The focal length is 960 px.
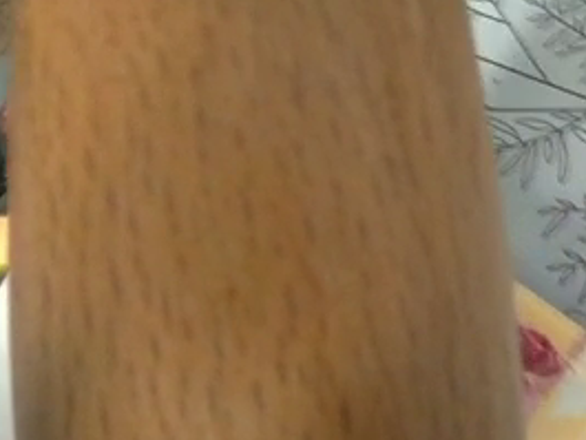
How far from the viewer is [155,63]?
57 millimetres

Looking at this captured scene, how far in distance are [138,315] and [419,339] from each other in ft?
0.053

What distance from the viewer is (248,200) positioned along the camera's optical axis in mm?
55

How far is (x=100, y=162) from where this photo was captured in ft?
0.190

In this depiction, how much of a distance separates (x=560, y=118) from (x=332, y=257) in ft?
0.595

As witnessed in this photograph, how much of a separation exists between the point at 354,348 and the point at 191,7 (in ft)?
0.074

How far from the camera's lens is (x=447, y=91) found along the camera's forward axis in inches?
2.43

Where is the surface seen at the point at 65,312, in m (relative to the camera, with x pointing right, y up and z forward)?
(-0.014, -0.006, 0.058)

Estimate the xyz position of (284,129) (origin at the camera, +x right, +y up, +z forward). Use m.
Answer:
(-0.001, 0.005, 0.056)

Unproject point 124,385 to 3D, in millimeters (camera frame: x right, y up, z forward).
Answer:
(-9, -9, 54)

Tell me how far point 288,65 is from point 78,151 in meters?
0.014

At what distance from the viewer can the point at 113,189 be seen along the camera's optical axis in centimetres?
5.7

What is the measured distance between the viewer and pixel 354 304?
54 mm

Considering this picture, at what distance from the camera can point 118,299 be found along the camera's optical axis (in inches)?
2.19

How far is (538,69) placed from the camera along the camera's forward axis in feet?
0.742

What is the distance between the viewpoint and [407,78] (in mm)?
59

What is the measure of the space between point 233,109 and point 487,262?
19mm

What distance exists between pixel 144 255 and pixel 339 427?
0.59 inches
